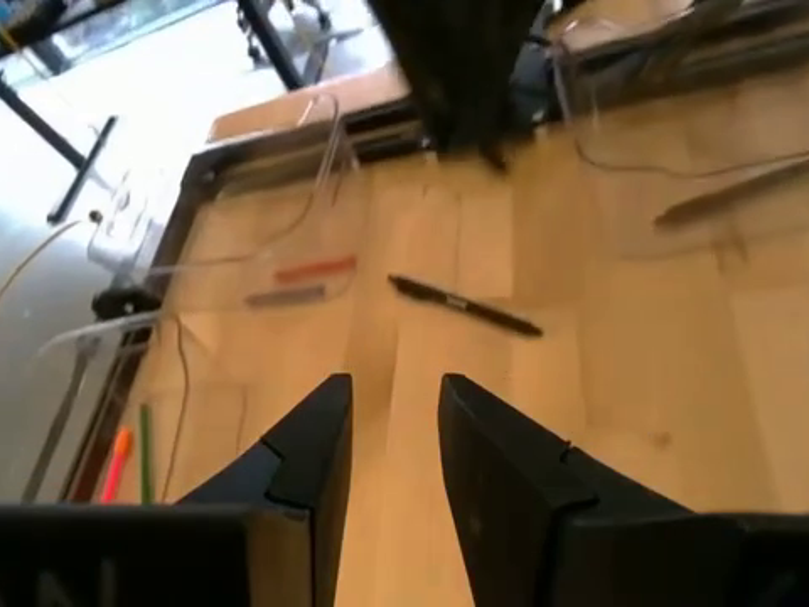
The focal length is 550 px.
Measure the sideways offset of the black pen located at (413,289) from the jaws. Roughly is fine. Right 45 mm.
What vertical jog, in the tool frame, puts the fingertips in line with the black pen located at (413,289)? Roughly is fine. Down 89 mm.
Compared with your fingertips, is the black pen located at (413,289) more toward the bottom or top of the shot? Top.
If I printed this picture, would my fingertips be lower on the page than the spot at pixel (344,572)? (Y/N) N.
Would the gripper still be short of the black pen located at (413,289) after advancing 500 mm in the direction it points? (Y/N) N.
